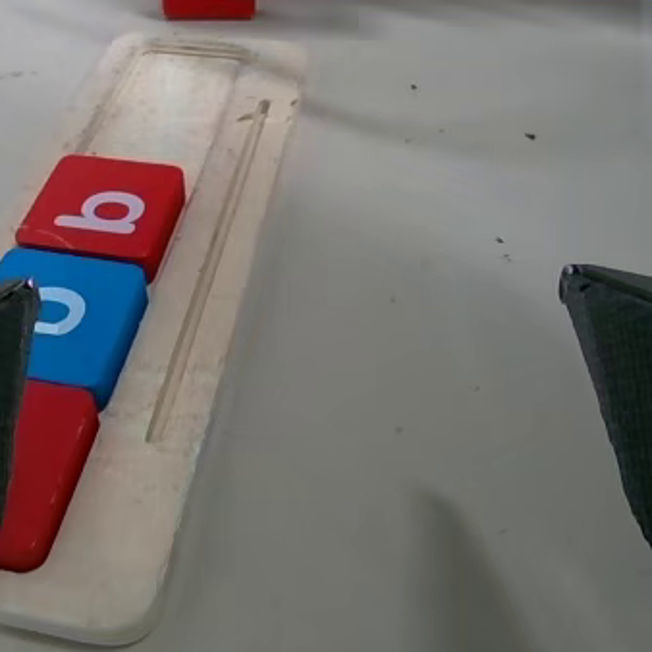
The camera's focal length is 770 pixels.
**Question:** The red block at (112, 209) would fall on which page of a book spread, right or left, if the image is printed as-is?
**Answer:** left

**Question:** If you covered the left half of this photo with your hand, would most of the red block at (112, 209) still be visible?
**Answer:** no

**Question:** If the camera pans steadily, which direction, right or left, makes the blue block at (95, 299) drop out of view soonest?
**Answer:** right

